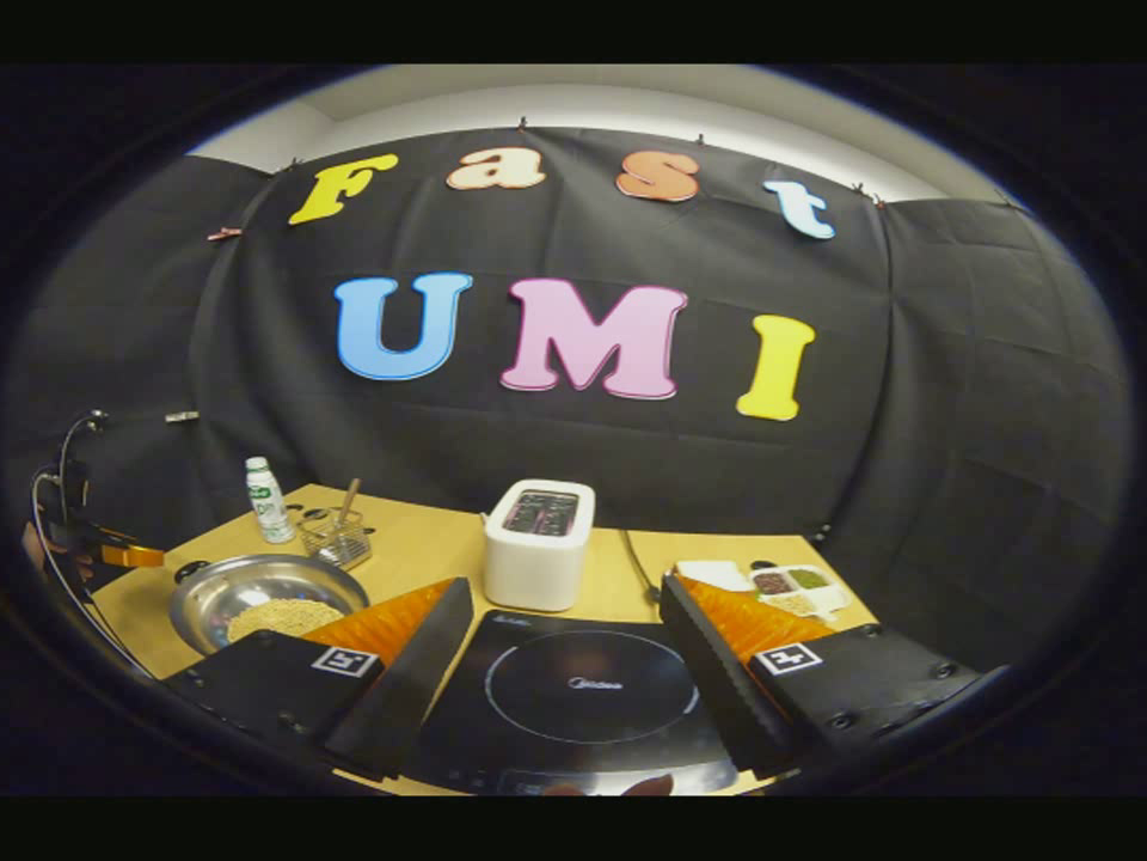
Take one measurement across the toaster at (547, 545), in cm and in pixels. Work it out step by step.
Actual span ≈ 11.2 cm
Edges: (486, 538), (586, 551)
Apparent span = √((586 − 486)² + (551 − 538)²) = 101 px
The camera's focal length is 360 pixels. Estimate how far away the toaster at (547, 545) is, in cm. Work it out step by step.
Distance from the camera = focal length × actual span / apparent span = 360 × 11.2 / 101 = 39.9 cm
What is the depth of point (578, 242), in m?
0.587
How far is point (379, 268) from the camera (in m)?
0.622
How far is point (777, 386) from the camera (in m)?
0.653
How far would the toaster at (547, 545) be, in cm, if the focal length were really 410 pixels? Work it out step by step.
Distance from the camera = focal length × actual span / apparent span = 410 × 11.2 / 101 = 45.5 cm
